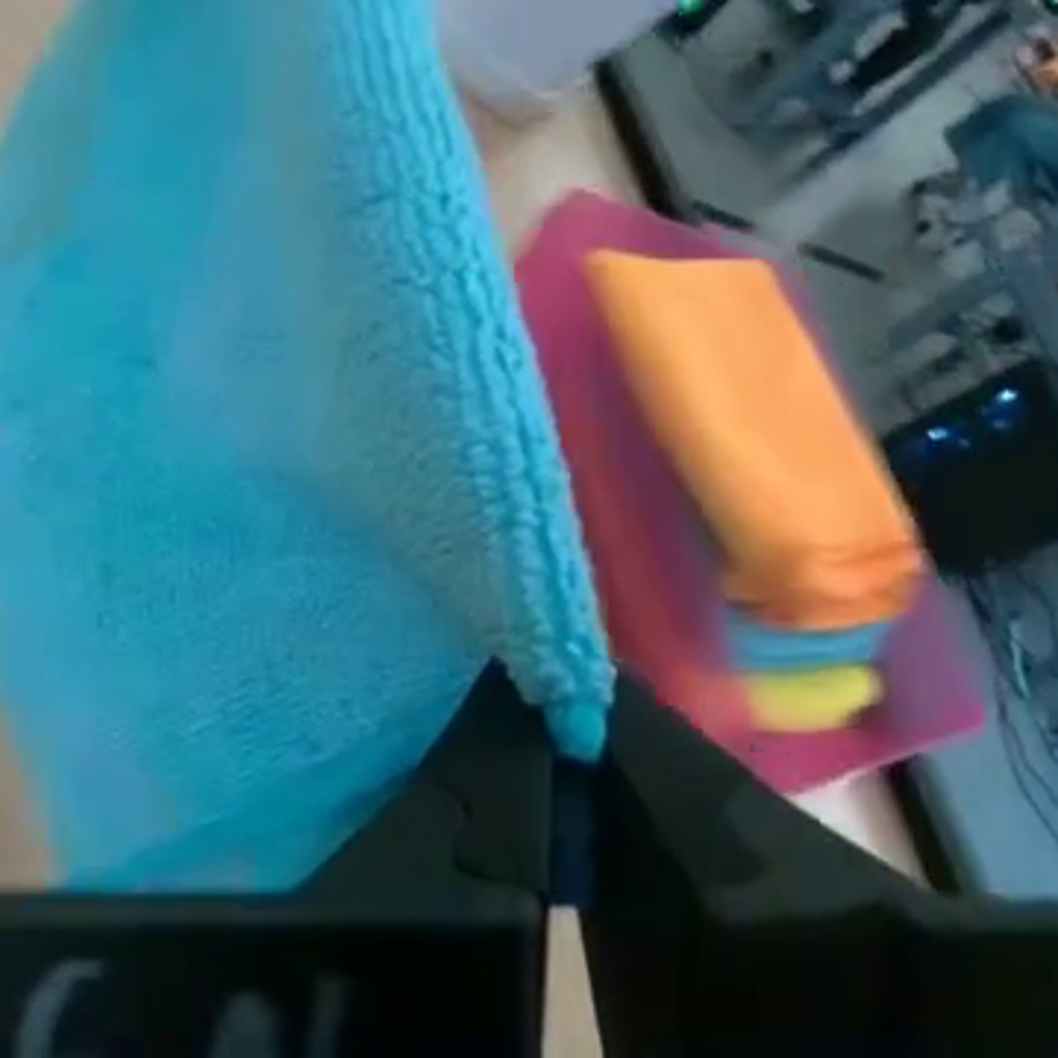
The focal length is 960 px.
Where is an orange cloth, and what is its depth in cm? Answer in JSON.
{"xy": [739, 395], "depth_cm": 35.0}
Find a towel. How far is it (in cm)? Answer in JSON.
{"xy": [248, 489], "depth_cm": 13.4}
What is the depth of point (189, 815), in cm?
13.2
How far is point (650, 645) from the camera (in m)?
0.352
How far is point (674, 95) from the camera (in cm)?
322.2
